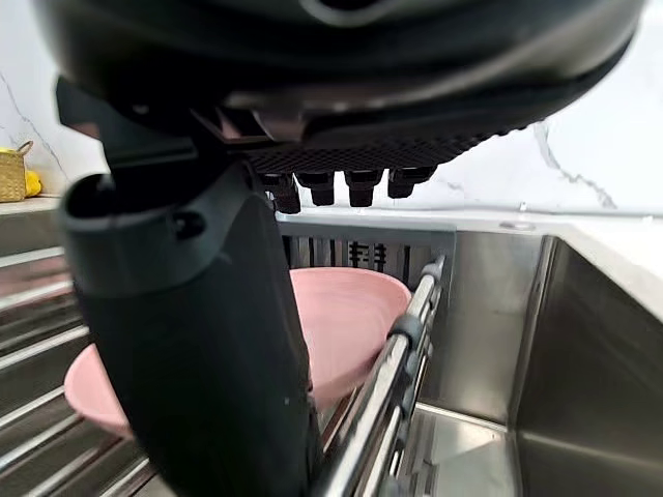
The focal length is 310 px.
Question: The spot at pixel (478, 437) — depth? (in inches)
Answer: around 12.1 inches

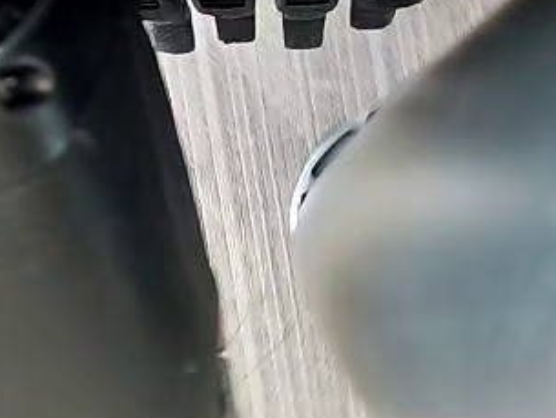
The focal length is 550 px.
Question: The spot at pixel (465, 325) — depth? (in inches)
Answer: around 3.0 inches

